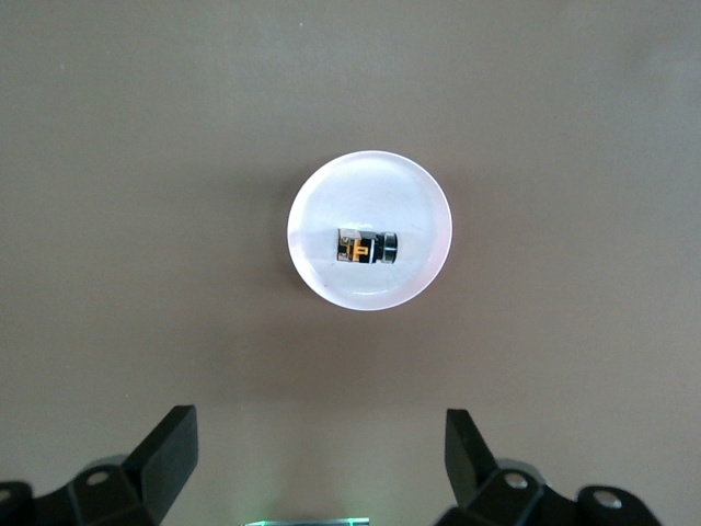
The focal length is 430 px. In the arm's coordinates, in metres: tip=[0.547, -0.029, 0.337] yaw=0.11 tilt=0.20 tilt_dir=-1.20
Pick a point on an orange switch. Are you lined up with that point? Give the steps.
Orange switch: at (367, 248)
Going straight down, the gripper lands at: (324, 227)
Gap right in the image ≈ 0.046 m
Gap up in the image ≈ -0.017 m
Image right, in the arm's axes = (cos(yaw), sin(yaw)) = (cos(0.11), sin(0.11)) = (0.994, 0.110)
Image up, in the arm's axes = (-sin(yaw), cos(yaw)) = (-0.110, 0.994)
Move = gap right * image right + gap up * image up = 0.046 * (0.994, 0.110) + (-0.017) * (-0.110, 0.994) = (0.048, -0.012) m
New position = tip + move = (0.547, -0.029) + (0.048, -0.012) = (0.595, -0.041) m
Distance to move = sqrt(0.048^2 + (-0.012)^2) = 0.049 m
Lined up (within 0.02 m)? 0.049 >= 0.02, so no
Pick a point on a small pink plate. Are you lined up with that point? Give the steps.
Small pink plate: at (374, 186)
Going straight down, the gripper lands at: (324, 227)
Gap right in the image ≈ 0.056 m
Gap up in the image ≈ 0.044 m
Image right, in the arm's axes = (cos(yaw), sin(yaw)) = (cos(0.11), sin(0.11)) = (0.994, 0.110)
Image up, in the arm's axes = (-sin(yaw), cos(yaw)) = (-0.110, 0.994)
Move = gap right * image right + gap up * image up = 0.056 * (0.994, 0.110) + 0.044 * (-0.110, 0.994) = (0.051, 0.050) m
New position = tip + move = (0.547, -0.029) + (0.051, 0.050) = (0.598, 0.021) m
Distance to move = sqrt(0.051^2 + 0.050^2) = 0.071 m
Lined up (within 0.02 m)? 0.071 >= 0.02, so no
